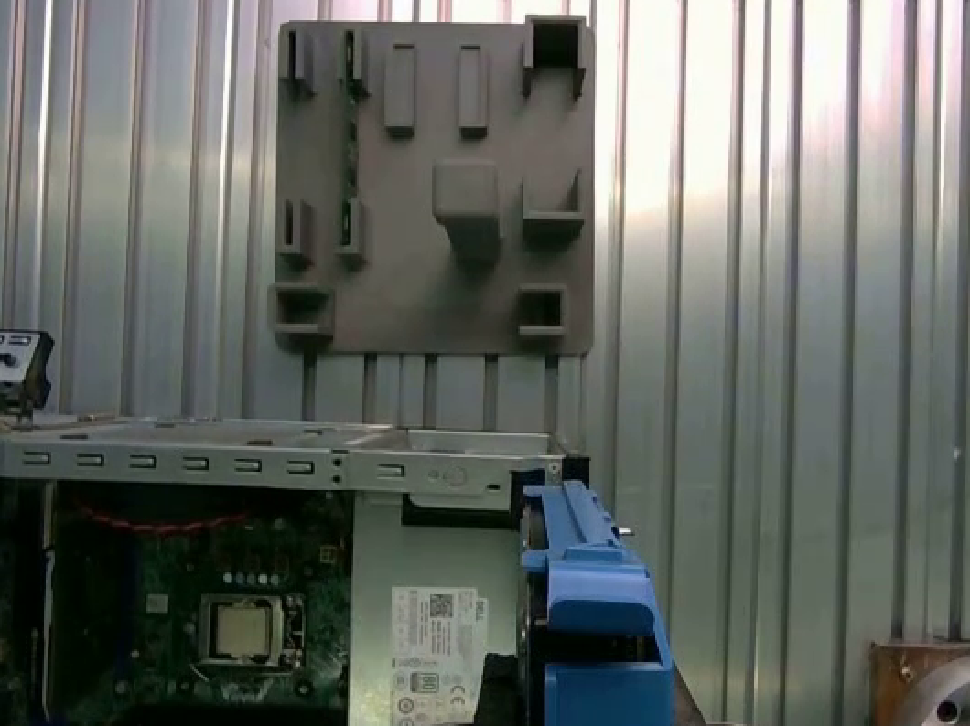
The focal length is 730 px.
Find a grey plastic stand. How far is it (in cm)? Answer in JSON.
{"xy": [405, 225], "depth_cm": 46.7}
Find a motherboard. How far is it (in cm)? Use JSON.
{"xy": [174, 619], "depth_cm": 45.0}
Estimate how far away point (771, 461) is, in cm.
48.3
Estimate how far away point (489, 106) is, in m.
0.47
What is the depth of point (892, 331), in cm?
48.8
